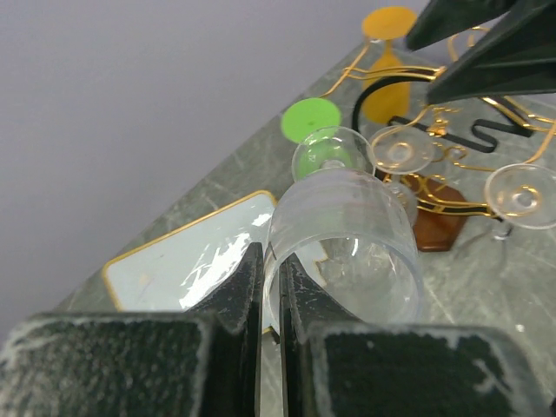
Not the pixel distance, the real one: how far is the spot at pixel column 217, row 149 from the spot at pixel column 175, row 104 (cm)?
From the spot at pixel column 217, row 149 to the spot at pixel column 175, row 104 it is 15.7 centimeters.
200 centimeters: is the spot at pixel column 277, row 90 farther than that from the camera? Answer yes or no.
No
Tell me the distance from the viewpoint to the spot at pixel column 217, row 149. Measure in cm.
From the lens, the spot at pixel column 217, row 149 is about 76.3 centimeters away.
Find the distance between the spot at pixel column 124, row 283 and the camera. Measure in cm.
The spot at pixel column 124, row 283 appears at a camera distance of 53.5 centimeters.
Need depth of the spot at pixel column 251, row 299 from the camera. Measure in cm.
The spot at pixel column 251, row 299 lies at roughly 8.9 centimeters from the camera.
